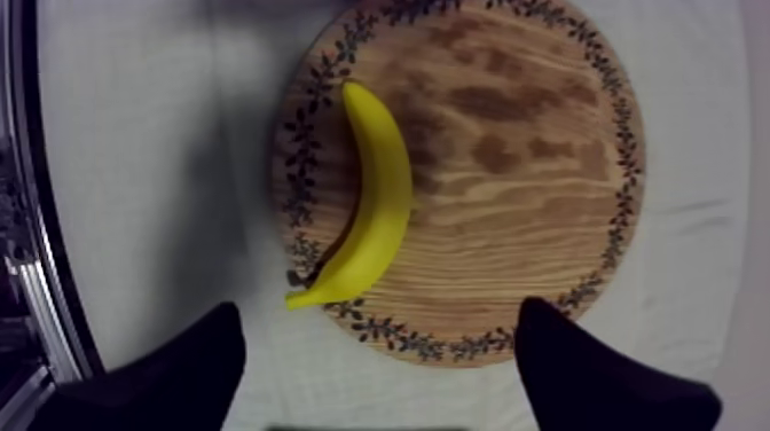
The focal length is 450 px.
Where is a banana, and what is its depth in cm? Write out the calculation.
Position in the image: (356, 265)
Opposite edges: (336, 300), (387, 109)
Size in the image = √((387 − 336)² + (300 − 109)²) = 198 px
Real size ≈ 12.1 cm
Distance = focal length × real size ÷ size in the image = 450 × 12.1 ÷ 198 = 27.5 cm
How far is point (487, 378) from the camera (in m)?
0.359
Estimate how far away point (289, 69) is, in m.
0.268
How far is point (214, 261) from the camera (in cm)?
28.3
